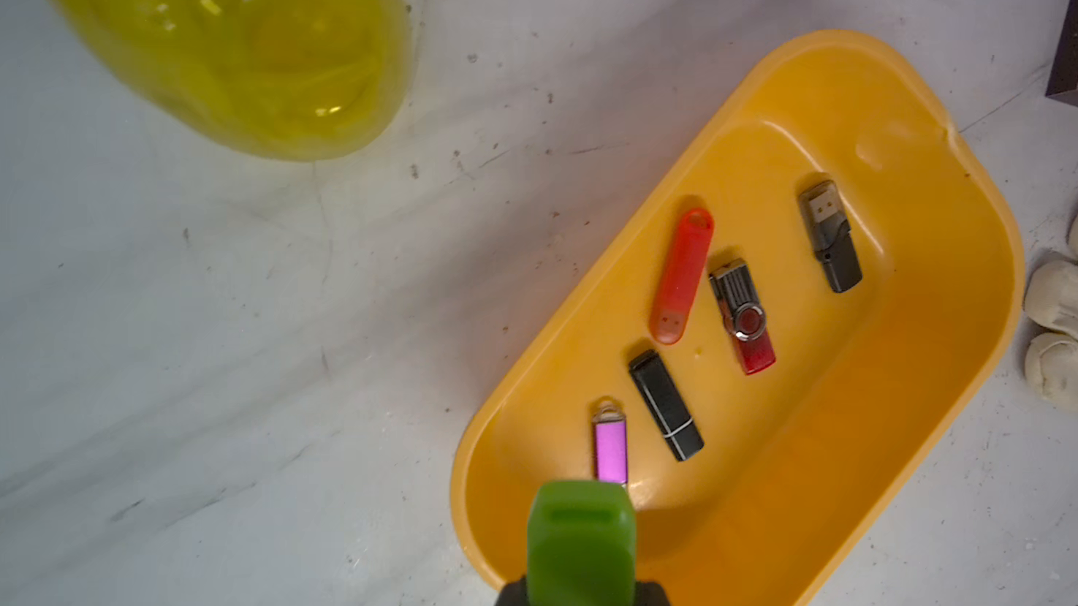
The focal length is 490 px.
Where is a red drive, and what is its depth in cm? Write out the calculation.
Position in the image: (745, 318)
Opposite edges: (724, 266), (763, 369)
Apparent size = sqrt((763 - 724)^2 + (369 - 266)^2) = 110 px
True size: about 5.5 cm
Distance from the camera = focal length * true size / apparent size = 490 * 5.5 / 110 = 24.5 cm
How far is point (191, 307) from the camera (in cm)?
21.0
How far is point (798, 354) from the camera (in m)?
0.267
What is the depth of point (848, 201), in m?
0.258
